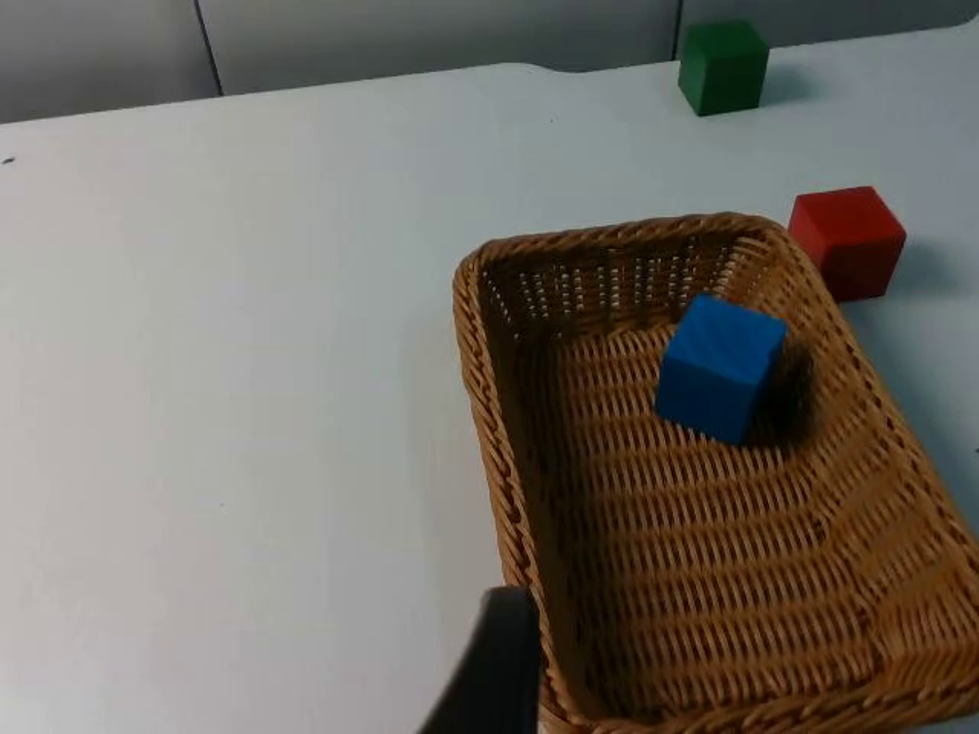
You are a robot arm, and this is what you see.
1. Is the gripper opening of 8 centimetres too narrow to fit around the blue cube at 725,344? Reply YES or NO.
NO.
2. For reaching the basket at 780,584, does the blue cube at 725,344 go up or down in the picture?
Down.
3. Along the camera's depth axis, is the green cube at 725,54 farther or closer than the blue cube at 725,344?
Farther.
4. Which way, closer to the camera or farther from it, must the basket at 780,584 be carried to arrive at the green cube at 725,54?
Farther.
